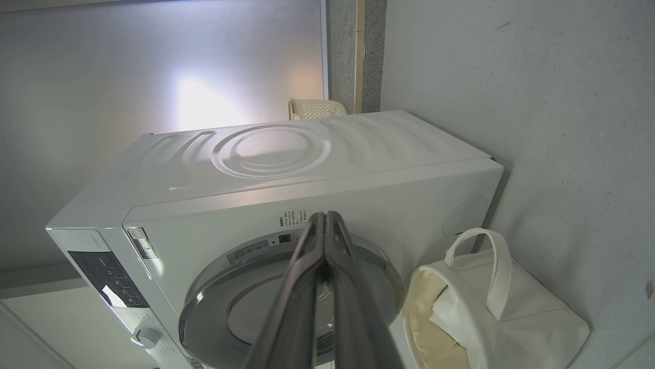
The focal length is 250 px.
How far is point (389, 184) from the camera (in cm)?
46.1
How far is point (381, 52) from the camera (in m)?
1.006
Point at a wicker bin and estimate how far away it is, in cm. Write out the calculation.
Pixel: (314, 109)
Opposite edges: (288, 109), (346, 109)
Size in pixels = 346 - 288 = 58 px
Actual size: about 24.1 cm
Distance = focal length * actual size / size in pixels = 250 * 24.1 / 58 = 103.9 cm
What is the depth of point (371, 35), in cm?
97.0
